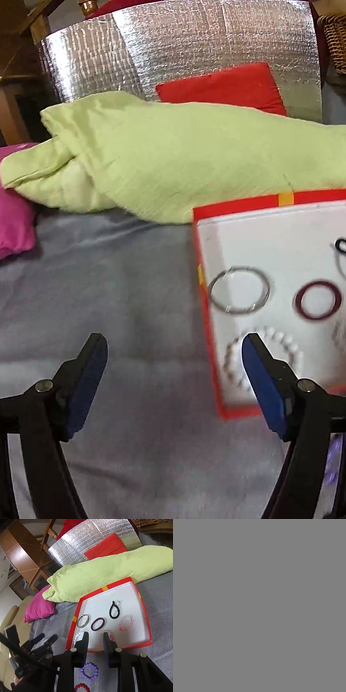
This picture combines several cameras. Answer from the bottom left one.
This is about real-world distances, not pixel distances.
How far from point <30, 614> is point <31, 605>? Round it. Tell me briefly. Answer: Point <31, 605> and point <30, 614> are 0.09 meters apart.
Looking at this photo, is point <24, 603> or point <112, 625> farther from where the picture was taken? Answer in a sentence. Answer: Measured from the camera, the farther of point <24, 603> and point <112, 625> is point <24, 603>.
Which one is more in the foreground, point <30, 614> or point <155, 565>? Answer in a sentence. Answer: Looking at point <30, 614> and point <155, 565>, the camera sits closer to point <155, 565>.
Is point <150, 628> nearer the camera than point <31, 605> is? Answer: Yes.
Give me the direct distance from point <112, 559> to point <155, 565>. Round it. Tell me briefly. Answer: The distance separating point <112, 559> and point <155, 565> is roughly 0.19 meters.
How far does point <112, 559> lie from the point of view of this shot? Round it. Tell me briefly. Answer: The distance from the camera to point <112, 559> is 0.32 meters.
